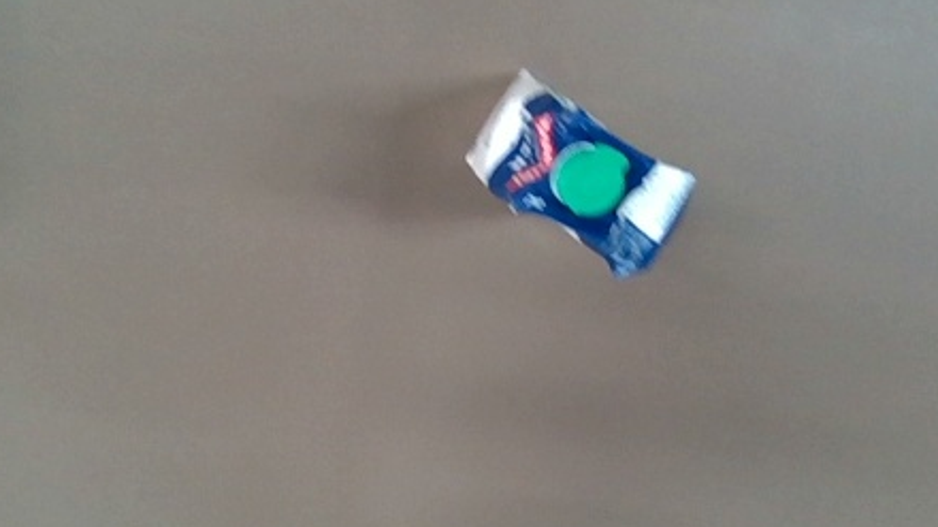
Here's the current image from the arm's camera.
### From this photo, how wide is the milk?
approx. 5.0 cm

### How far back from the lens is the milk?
approx. 40.2 cm

